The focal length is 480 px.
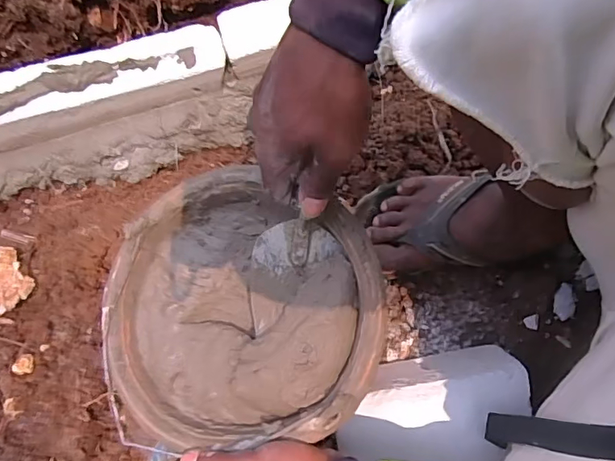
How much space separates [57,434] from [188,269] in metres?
0.243

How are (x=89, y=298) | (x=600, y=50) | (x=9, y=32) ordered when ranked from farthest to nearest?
(x=9, y=32)
(x=89, y=298)
(x=600, y=50)

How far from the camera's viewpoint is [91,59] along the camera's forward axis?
0.692m

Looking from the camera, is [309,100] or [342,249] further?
[342,249]

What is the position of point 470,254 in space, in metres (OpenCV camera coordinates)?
(0.177, 0.026, 0.512)

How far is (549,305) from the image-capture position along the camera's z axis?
534 millimetres

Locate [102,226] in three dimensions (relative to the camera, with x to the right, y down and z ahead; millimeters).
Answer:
(-283, -5, 679)

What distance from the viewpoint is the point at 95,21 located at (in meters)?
0.716

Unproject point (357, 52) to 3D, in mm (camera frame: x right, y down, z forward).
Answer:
(29, -103, 283)

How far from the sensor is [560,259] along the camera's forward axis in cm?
56.6

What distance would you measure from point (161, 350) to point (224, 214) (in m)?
0.141

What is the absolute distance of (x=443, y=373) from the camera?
47.9 centimetres

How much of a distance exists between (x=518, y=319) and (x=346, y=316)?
0.262 m

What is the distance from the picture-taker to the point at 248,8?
0.697 metres

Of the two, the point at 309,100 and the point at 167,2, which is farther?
the point at 167,2

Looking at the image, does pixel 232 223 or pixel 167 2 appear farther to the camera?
pixel 167 2

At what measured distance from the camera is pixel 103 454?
1.821ft

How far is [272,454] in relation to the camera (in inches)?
14.17

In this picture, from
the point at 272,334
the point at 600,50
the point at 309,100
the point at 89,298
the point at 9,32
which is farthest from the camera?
the point at 9,32

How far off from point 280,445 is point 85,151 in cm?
55.6

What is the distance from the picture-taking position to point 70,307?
0.591 m

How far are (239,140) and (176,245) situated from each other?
1.039 feet

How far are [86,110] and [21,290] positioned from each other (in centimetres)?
26.4
